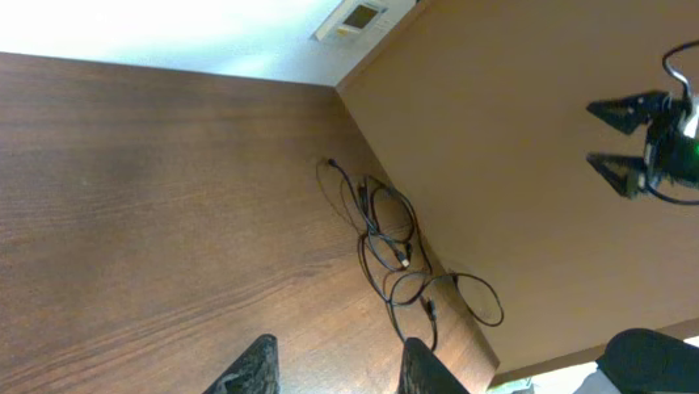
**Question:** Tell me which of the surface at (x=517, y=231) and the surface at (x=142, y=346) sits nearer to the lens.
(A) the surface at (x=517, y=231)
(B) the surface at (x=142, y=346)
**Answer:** B

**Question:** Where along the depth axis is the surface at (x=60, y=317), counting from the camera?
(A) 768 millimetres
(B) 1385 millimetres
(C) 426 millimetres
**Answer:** C

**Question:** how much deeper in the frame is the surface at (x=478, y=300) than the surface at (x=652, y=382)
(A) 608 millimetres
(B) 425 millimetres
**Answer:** A

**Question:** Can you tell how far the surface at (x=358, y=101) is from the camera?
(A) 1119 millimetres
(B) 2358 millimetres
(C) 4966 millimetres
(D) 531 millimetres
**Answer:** A

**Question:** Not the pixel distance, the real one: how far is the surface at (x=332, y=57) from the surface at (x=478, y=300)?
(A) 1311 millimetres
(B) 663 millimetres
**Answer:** B

